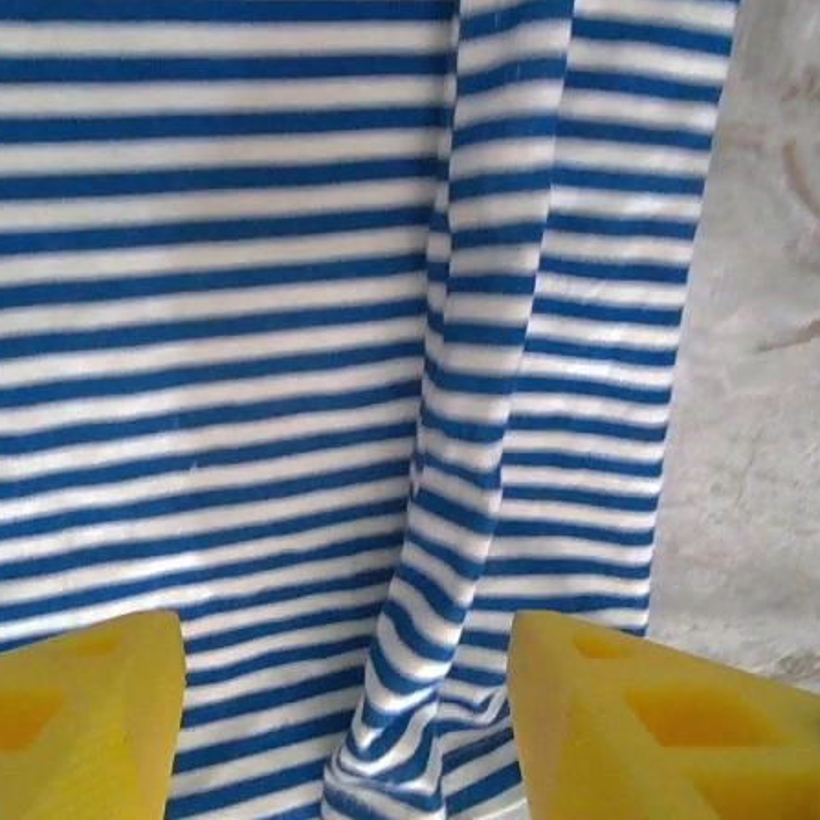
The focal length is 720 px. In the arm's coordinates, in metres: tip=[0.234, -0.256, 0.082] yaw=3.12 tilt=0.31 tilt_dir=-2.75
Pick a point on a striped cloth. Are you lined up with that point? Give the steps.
Striped cloth: at (226, 283)
Going straight down, the gripper lands at: (256, 450)
Offset right in the picture ≈ -0.005 m
Offset up in the picture ≈ 0.036 m
Picture right, in the arm's axes = (cos(yaw), sin(yaw)) = (cos(3.12), sin(3.12)) = (-1.000, 0.022)
Picture up, in the arm's axes = (-sin(yaw), cos(yaw)) = (-0.022, -1.000)
Move = offset right * picture right + offset up * picture up = -0.005 * (-1.000, 0.022) + 0.036 * (-0.022, -1.000) = (0.004, -0.036) m
Goal = tip + move = (0.234, -0.256) + (0.004, -0.036) = (0.238, -0.292) m
Length of the move = sqrt(0.004^2 + (-0.036)^2) = 0.036 m
Lined up (within 0.02 m)? 0.036 >= 0.02, so no
